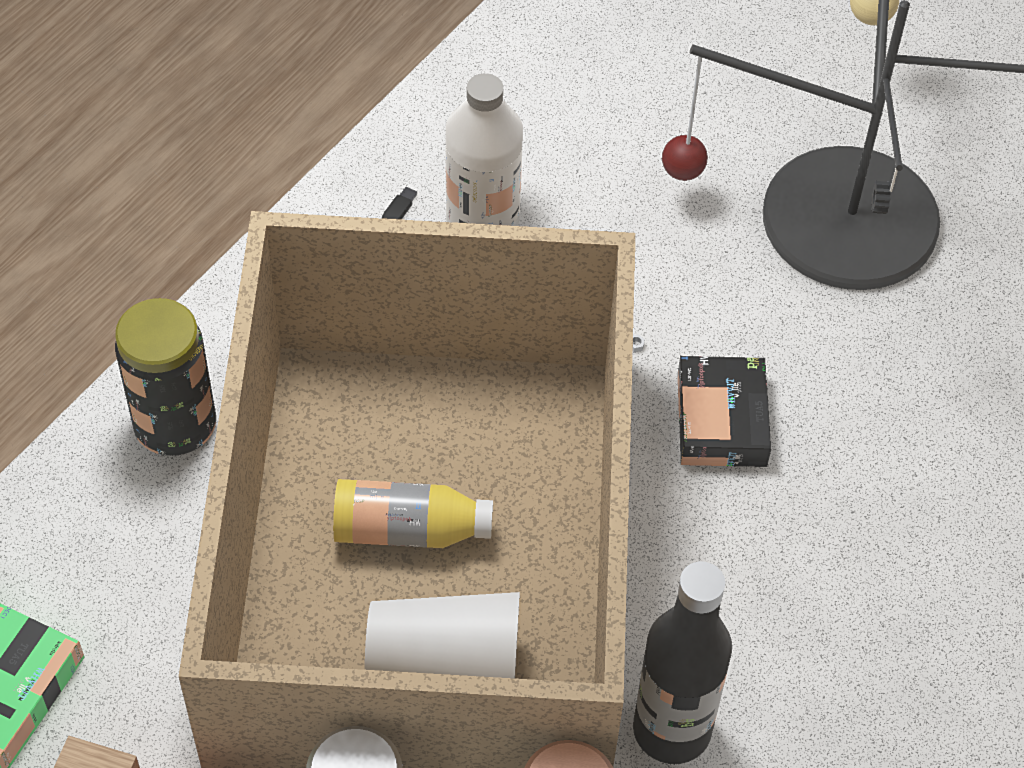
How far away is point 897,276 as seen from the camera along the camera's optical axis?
5.939 feet

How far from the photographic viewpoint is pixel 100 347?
2.50 metres

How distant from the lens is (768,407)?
1713mm

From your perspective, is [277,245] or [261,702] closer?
[261,702]

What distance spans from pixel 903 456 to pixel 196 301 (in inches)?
24.02

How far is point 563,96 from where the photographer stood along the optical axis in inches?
76.05

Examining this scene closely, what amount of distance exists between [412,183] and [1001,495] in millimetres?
581

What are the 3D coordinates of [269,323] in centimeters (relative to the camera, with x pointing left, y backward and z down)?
(19.4, -168.0, -4.9)

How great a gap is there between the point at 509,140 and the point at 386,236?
0.549ft

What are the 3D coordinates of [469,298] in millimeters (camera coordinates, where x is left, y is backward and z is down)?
(34, -1691, -69)

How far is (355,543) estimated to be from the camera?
1.66 metres

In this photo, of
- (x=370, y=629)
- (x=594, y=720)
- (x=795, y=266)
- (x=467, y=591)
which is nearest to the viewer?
(x=594, y=720)

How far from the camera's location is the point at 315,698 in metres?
1.43

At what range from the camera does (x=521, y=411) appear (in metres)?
1.74

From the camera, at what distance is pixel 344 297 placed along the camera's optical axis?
1699 millimetres

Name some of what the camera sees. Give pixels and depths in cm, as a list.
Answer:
- box (723, 411): 170.9 cm
- bottle (407, 514): 162.4 cm

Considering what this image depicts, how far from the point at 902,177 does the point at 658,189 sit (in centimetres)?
21.8

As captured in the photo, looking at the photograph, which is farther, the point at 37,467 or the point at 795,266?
the point at 795,266
